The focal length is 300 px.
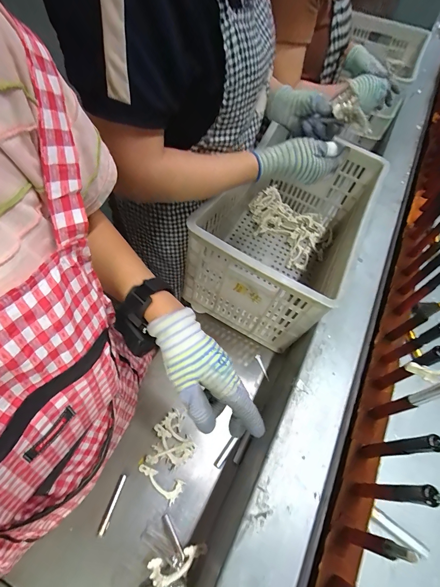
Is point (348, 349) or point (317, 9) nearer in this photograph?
point (348, 349)

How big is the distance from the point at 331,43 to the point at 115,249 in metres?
0.73

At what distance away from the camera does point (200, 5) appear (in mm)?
327

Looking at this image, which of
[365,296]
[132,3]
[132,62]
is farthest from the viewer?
[365,296]

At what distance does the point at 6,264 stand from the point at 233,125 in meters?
0.39

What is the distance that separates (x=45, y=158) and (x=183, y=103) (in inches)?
9.48

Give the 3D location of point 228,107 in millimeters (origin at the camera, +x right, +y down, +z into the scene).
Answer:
(11, -264, 426)

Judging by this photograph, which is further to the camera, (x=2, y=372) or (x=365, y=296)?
(x=365, y=296)

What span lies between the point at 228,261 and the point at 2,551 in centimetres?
51.4

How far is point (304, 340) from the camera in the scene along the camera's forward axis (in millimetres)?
651

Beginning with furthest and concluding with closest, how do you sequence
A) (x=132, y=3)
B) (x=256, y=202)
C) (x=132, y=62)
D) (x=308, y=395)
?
(x=256, y=202), (x=308, y=395), (x=132, y=62), (x=132, y=3)

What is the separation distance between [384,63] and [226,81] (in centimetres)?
65.0

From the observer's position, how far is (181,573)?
1.497ft

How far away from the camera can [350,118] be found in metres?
0.51

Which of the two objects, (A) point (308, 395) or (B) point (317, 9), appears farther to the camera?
(B) point (317, 9)

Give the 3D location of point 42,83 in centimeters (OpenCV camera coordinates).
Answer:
(-12.5, -14.8, 21.1)

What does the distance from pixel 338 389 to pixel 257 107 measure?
0.50 metres

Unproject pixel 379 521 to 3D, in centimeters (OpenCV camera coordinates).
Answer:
(21.2, 30.2, 39.9)

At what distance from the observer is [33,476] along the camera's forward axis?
0.981ft

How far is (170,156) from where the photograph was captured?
0.43 metres

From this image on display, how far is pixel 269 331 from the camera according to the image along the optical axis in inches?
27.59

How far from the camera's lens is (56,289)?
24.4 centimetres

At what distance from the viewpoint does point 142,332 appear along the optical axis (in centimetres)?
38.3
